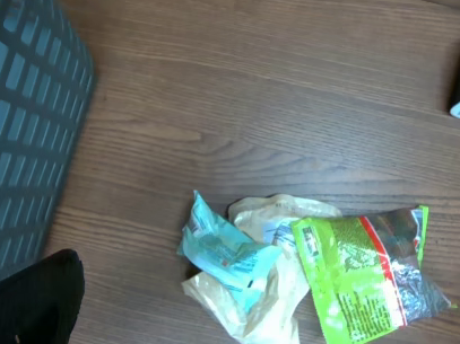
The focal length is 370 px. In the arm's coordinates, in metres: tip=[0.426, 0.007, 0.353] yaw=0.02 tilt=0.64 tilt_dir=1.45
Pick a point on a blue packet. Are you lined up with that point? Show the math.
Blue packet: pixel (239, 259)
Spot straight below the gripper: (240, 221)
Offset right in the picture ≈ -0.001 m
Offset up in the picture ≈ -0.037 m
Picture right, in the arm's axes = (cos(yaw), sin(yaw)) = (cos(0.02), sin(0.02)) = (1.000, 0.020)
Picture up, in the arm's axes = (-sin(yaw), cos(yaw)) = (-0.020, 1.000)
Move = offset right × picture right + offset up × picture up = -0.001 × (1.000, 0.020) + (-0.037) × (-0.020, 1.000) = (0.000, -0.037) m
Target = tip + move = (0.426, 0.007) + (0.000, -0.037) = (0.426, -0.030) m
Length of the move = √(0.000² + (-0.037)²) = 0.037 m
Lined up (within 0.02 m)? 0.037 ≥ 0.02, so no
